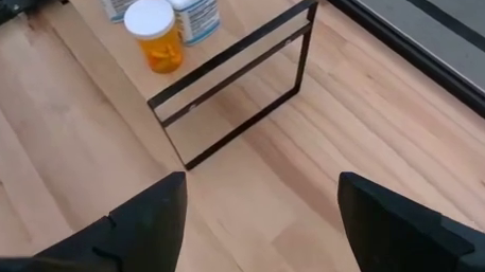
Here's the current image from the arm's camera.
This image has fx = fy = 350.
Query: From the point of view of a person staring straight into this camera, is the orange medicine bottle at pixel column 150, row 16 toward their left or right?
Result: right
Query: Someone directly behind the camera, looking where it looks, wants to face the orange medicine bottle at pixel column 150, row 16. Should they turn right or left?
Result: left
